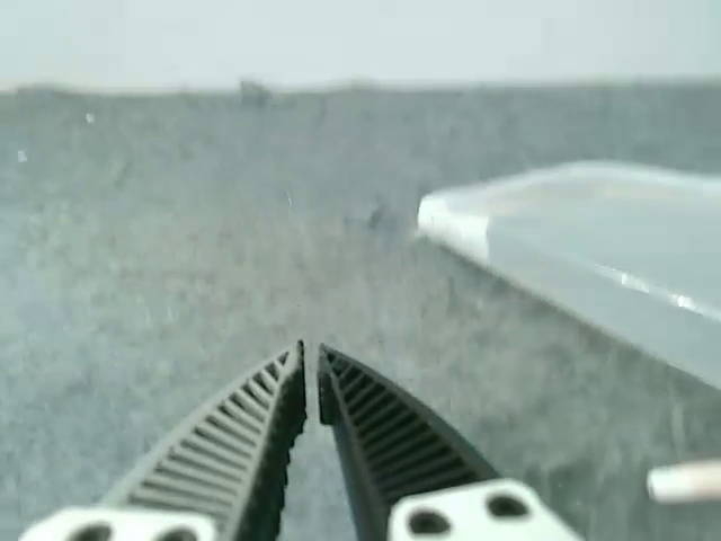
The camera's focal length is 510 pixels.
Report the depth value at pixel 374,485. Measure in cm. Tell me briefly.
About 8.4 cm.
How much farther into the scene does pixel 540,415 lie than pixel 162,473? Measure in cm. Answer in a sentence.
Depth difference is 12.6 cm.
What's the z-distance of pixel 133,392 from the camera? Measure in cm. Answer in a sentence.
The depth is 23.7 cm.
